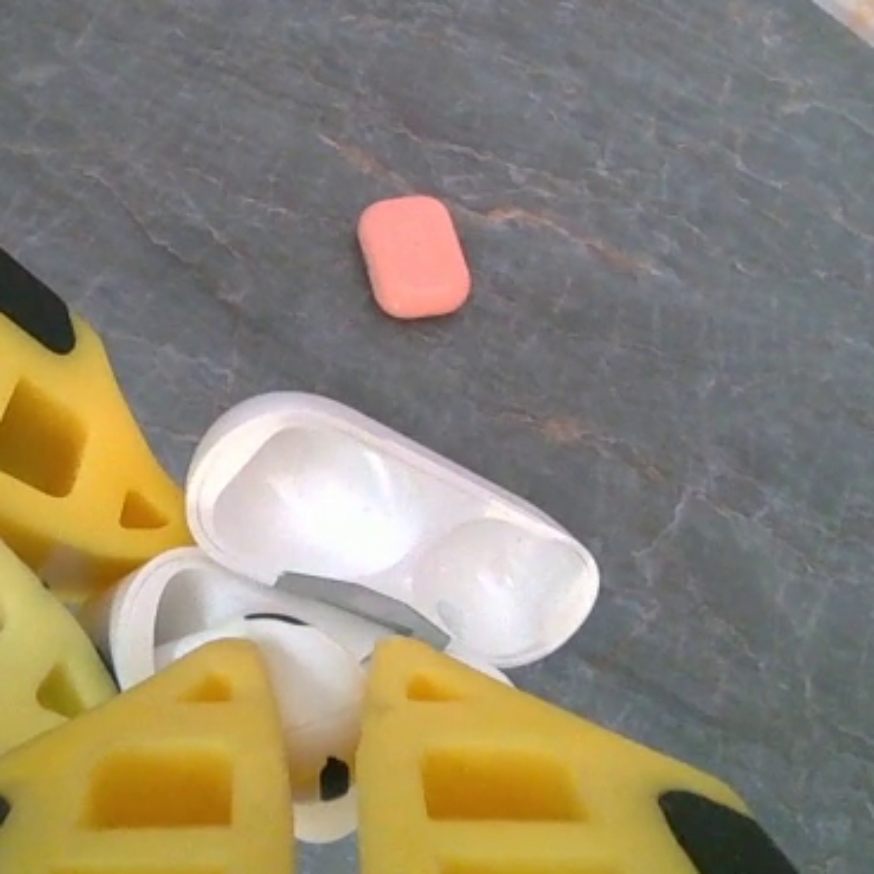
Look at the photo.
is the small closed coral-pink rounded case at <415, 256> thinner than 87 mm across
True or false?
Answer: true
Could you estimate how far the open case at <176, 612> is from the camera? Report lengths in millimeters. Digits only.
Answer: 102
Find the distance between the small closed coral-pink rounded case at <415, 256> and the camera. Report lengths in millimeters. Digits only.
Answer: 419
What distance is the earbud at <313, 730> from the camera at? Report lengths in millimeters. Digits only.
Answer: 86
